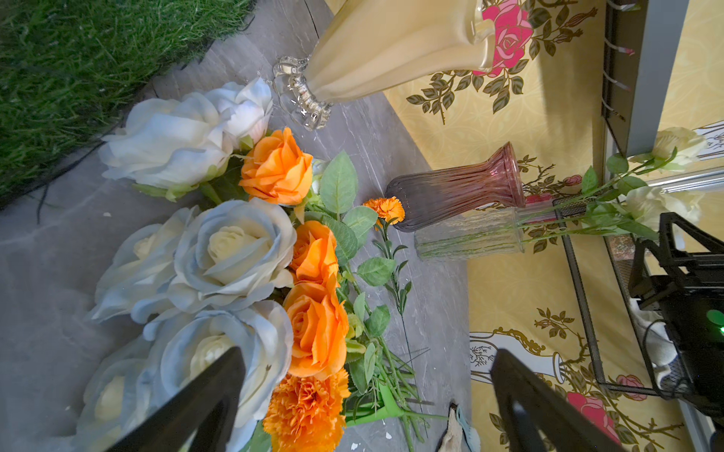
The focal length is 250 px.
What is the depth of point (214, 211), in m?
0.163
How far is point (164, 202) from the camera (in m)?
0.199
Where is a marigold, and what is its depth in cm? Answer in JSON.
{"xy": [388, 208], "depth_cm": 40.6}
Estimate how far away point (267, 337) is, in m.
0.147
